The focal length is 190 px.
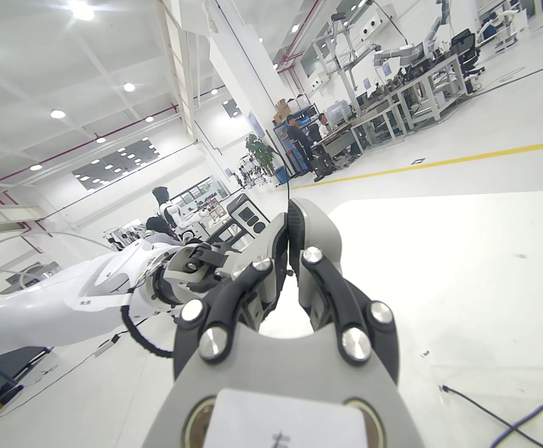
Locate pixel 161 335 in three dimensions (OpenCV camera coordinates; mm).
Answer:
(-1368, 1361, 2046)

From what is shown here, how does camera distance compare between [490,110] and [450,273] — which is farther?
[490,110]

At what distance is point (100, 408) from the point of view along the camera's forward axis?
5.135 feet

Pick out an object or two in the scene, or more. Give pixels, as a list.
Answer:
- tie (289, 189)

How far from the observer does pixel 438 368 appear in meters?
0.23

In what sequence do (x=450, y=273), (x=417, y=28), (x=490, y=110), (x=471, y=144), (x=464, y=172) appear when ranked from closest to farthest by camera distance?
(x=450, y=273) → (x=464, y=172) → (x=471, y=144) → (x=490, y=110) → (x=417, y=28)

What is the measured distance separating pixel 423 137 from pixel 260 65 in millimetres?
3750

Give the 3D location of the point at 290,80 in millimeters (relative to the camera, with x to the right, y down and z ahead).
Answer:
(103, -4374, 6394)

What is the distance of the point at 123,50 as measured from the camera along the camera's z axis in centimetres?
419.1

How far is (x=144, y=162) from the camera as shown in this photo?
600.9 cm

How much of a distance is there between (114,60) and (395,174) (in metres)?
6.26

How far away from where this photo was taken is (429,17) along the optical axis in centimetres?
391.6

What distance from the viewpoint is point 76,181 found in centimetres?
533.0

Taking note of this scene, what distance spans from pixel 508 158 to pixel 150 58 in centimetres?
697.9

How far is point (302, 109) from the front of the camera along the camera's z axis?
441.6 cm

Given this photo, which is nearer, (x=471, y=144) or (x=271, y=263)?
(x=271, y=263)

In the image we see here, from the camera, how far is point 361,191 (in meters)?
2.58

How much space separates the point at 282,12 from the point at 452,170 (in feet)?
19.22
